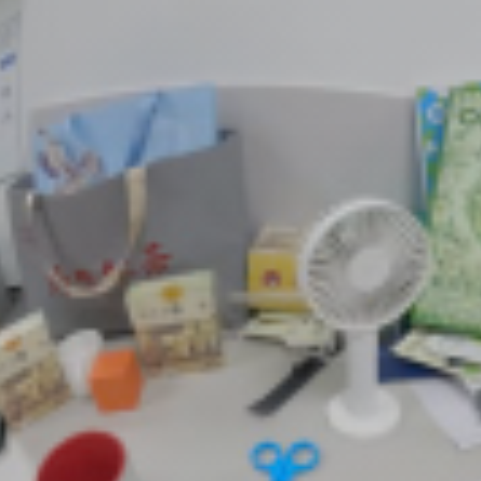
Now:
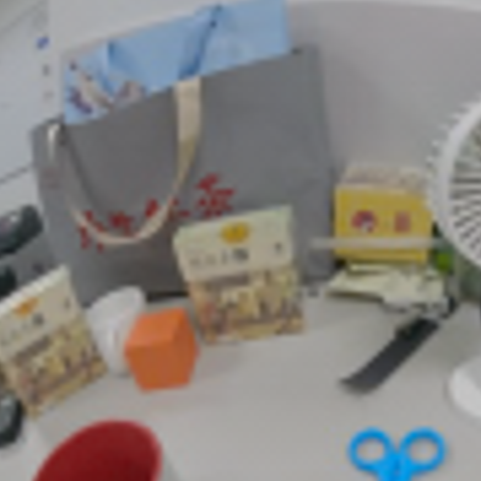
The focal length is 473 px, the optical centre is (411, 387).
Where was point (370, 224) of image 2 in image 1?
[275, 281]
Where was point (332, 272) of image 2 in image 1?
[247, 319]
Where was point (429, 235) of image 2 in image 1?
hidden
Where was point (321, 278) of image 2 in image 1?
[239, 324]
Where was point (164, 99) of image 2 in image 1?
[118, 184]
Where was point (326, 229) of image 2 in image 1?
[242, 285]
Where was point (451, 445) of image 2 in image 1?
[323, 453]
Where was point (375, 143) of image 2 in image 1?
[286, 209]
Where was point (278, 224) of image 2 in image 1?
[203, 286]
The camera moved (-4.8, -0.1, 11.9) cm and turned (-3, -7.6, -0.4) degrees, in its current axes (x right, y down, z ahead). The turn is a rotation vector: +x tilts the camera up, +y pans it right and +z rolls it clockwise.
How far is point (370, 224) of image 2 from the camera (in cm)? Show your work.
In image 1: (275, 281)
Lens distortion: too large to triangulate
Estimated depth ≈ 43.2 cm
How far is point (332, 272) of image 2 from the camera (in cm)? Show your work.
In image 1: (247, 319)
Lens distortion: too large to triangulate
Estimated depth ≈ 45.6 cm
